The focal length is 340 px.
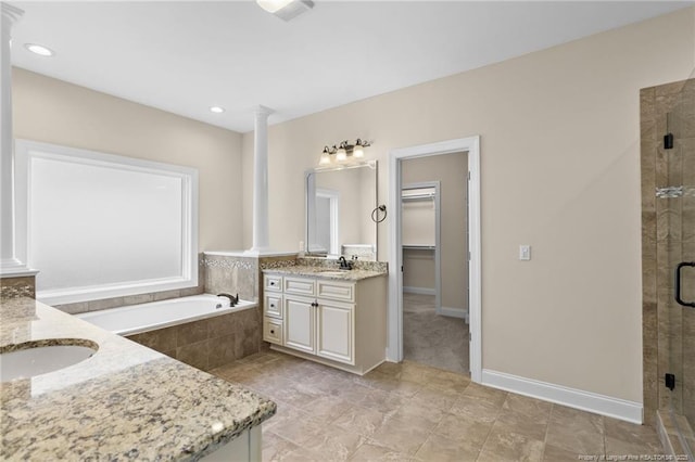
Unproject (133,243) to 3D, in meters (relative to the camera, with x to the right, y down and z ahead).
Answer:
(-2.36, 0.14, 3.71)

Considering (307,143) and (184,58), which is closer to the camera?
(184,58)

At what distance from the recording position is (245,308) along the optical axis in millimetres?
3502

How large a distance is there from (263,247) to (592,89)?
3275 millimetres

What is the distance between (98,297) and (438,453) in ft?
11.0

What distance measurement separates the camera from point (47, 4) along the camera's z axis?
2.10 m

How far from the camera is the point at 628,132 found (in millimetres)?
2277

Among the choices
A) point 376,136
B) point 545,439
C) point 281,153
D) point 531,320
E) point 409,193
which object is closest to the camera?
point 545,439

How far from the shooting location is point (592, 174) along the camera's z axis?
2.39 m

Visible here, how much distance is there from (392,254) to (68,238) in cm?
314

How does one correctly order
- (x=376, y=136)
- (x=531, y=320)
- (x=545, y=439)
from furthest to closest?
(x=376, y=136) → (x=531, y=320) → (x=545, y=439)

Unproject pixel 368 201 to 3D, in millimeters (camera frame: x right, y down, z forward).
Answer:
(222, -314, 3539)

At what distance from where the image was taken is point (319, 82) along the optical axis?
3162mm

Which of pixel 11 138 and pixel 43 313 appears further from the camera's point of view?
pixel 11 138

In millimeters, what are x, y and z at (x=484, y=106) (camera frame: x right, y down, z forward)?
(1159, -1049, 2844)

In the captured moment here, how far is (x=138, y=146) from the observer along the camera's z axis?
12.0ft

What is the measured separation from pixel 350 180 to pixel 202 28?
191 centimetres

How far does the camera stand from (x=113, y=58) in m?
2.71

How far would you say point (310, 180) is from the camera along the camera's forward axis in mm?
4039

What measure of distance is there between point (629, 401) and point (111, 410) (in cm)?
295

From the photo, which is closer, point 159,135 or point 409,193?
point 159,135

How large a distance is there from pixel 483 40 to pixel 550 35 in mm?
450

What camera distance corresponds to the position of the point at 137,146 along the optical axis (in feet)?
11.9
